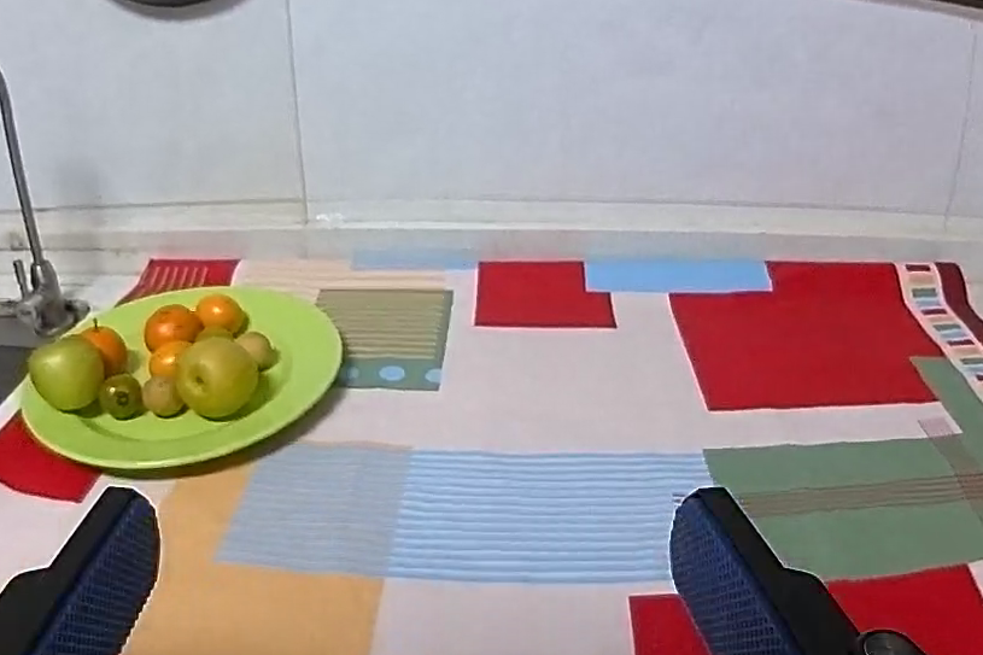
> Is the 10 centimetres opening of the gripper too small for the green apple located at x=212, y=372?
nope
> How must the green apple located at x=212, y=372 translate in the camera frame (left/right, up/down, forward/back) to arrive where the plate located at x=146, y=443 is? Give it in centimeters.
left: 3.9 centimetres, down: 4.2 centimetres and back: 1.3 centimetres
